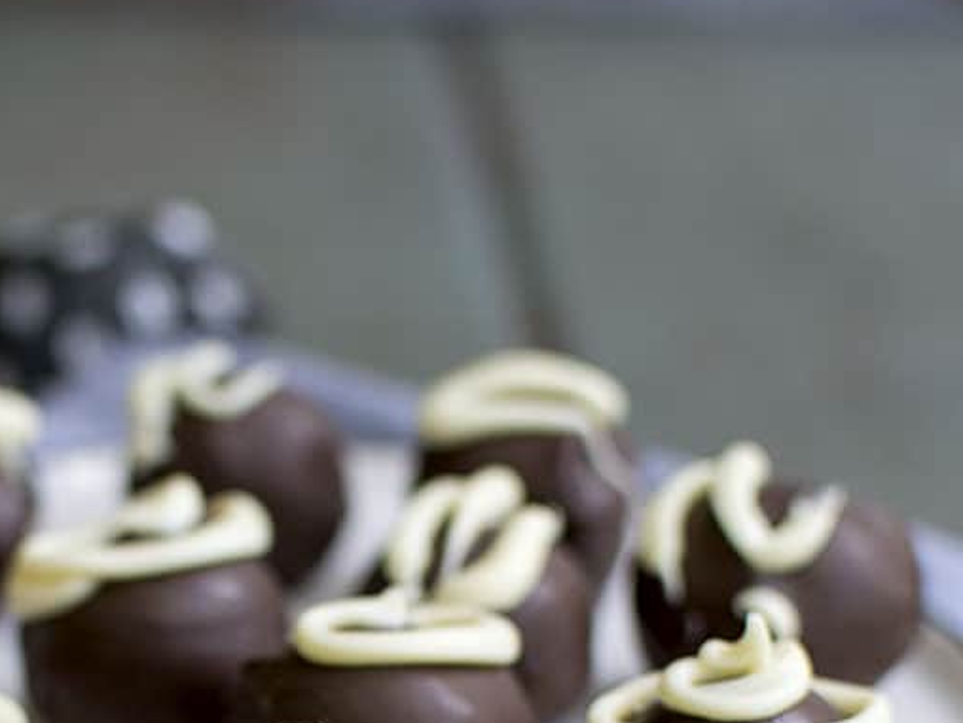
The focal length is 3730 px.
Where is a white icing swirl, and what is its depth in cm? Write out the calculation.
Position in the image: (738, 712)
Edge pixels: (590, 712), (888, 714)
Apparent span = √((888 - 590)² + (714 - 712)²) = 298 px
Actual span ≈ 2.9 cm
Depth = focal length × actual span / apparent span = 3730 × 2.9 / 298 = 36.3 cm
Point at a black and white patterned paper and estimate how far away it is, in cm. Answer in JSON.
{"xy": [93, 291], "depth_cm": 52.2}
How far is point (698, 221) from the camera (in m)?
0.613
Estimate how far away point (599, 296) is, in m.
0.574
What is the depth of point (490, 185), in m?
0.633
